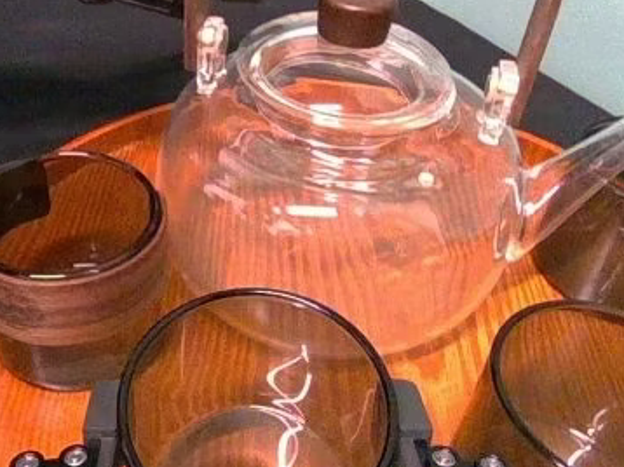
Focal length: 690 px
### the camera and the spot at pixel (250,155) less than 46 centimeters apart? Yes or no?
Yes

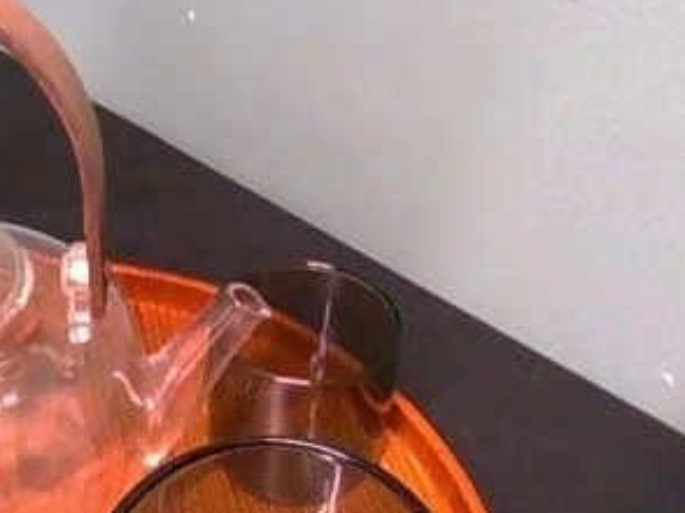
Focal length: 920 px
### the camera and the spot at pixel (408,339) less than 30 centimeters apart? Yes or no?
No

